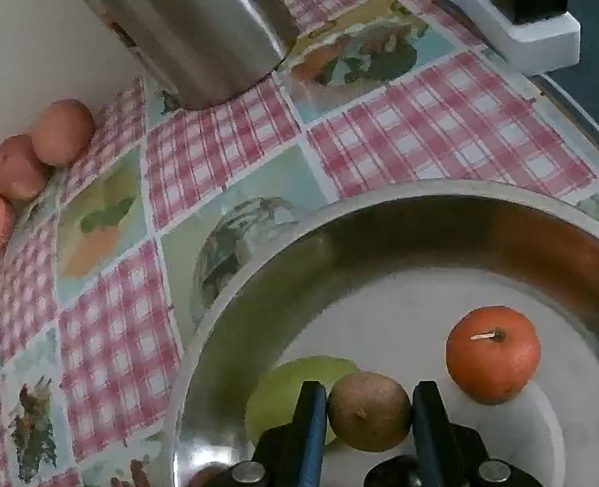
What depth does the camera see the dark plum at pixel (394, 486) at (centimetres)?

Its depth is about 13.5 centimeters.

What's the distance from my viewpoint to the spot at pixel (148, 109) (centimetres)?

The spot at pixel (148, 109) sits about 38.1 centimeters away.

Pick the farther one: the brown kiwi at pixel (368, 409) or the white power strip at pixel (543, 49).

Looks like the white power strip.

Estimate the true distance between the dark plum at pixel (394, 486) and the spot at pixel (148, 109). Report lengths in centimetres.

I get 38.2 centimeters.

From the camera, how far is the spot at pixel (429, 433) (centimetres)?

8.8 centimeters.

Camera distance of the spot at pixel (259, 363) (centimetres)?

About 19.8 centimeters from the camera.

